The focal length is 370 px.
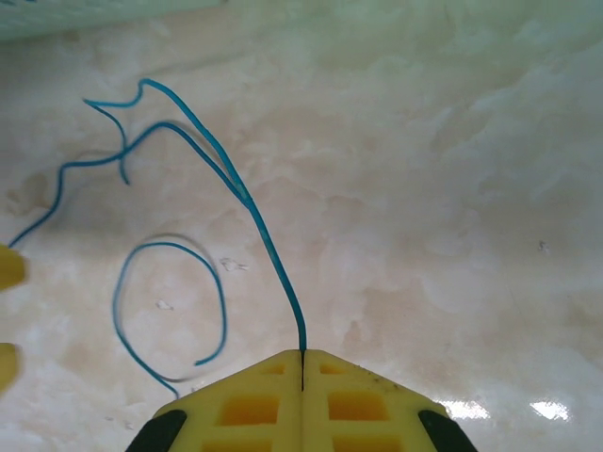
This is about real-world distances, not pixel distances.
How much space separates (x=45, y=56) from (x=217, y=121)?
0.465 ft

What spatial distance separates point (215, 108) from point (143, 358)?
0.509 ft

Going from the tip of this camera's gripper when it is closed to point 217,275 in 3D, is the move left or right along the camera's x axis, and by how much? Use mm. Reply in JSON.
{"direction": "left", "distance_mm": 48}

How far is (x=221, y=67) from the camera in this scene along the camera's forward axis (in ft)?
0.683

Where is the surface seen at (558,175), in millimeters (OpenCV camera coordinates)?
(112, -24, 160)

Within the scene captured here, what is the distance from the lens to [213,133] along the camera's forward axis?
8.27 inches

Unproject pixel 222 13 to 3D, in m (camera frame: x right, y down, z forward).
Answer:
(-0.045, -0.123, 0.208)

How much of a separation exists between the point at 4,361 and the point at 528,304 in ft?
0.697

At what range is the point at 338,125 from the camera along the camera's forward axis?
189mm

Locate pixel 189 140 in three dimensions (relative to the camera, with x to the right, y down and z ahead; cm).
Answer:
(-6.5, -5.2, 21.4)

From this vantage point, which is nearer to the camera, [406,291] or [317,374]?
[317,374]

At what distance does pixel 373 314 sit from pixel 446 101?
4.27 inches

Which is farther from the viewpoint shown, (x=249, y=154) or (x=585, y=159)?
(x=249, y=154)

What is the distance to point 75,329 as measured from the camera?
240 mm

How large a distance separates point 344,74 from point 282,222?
0.082 m

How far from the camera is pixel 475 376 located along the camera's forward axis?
0.170 m

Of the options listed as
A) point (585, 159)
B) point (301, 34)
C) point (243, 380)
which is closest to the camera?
point (243, 380)

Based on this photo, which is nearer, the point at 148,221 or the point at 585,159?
the point at 585,159

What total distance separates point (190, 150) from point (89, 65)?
9.6 cm

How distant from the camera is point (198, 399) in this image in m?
0.067

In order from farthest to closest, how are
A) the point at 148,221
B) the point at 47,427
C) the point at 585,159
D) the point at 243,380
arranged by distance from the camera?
the point at 47,427, the point at 148,221, the point at 585,159, the point at 243,380

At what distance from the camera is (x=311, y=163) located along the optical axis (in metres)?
0.193

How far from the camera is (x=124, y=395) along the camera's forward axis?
0.228 metres

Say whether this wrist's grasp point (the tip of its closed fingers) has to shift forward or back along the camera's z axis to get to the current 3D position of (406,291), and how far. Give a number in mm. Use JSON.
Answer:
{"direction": "forward", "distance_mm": 86}

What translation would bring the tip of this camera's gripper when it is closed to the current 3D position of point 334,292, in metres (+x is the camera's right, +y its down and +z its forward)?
(0.016, -0.003, 0.096)

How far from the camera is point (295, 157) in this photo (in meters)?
0.196

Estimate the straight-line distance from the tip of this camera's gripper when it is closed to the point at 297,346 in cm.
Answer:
10.6
